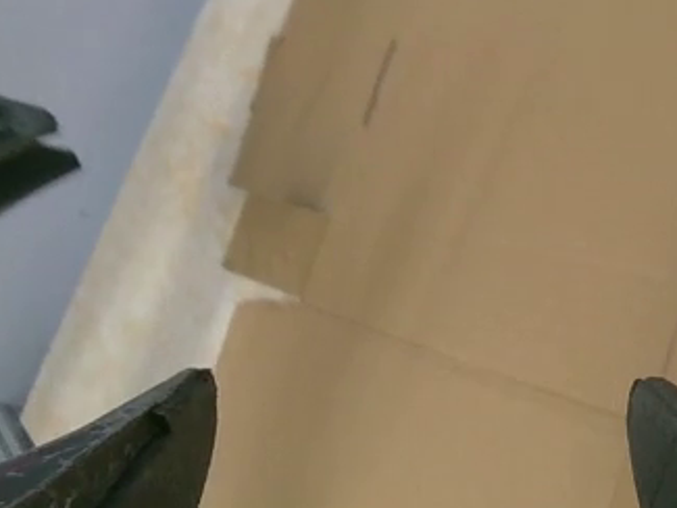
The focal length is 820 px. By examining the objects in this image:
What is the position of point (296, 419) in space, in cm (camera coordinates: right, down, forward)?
(-2.4, 9.9, 48.9)

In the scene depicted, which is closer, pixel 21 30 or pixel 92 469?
pixel 92 469

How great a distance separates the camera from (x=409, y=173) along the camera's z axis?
0.483 m

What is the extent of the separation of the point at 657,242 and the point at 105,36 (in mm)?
628

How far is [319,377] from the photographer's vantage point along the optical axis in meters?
0.486

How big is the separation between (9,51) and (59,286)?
231 millimetres

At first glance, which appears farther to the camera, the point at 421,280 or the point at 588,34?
the point at 421,280

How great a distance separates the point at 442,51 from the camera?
498 millimetres

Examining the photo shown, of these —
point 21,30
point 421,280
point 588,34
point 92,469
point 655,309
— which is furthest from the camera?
point 21,30

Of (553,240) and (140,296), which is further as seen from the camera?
(140,296)

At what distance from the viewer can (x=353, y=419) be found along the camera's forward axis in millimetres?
452

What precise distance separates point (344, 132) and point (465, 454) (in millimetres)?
247

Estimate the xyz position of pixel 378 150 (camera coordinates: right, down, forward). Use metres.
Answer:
(0.026, -0.064, 0.513)

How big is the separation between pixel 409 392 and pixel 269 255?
179mm

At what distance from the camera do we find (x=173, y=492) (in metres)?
0.128

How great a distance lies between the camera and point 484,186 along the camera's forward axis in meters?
0.432

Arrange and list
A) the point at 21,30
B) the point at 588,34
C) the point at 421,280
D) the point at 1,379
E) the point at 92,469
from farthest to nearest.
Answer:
the point at 1,379 > the point at 21,30 > the point at 421,280 > the point at 588,34 > the point at 92,469

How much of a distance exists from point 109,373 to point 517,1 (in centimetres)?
44.2

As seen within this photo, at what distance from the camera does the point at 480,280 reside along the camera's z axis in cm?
41.4

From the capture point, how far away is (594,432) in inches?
13.21

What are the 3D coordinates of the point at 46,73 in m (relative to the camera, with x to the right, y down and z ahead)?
(-0.269, -0.167, 0.799)

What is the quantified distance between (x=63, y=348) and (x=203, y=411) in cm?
67.6

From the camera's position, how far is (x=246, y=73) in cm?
67.8
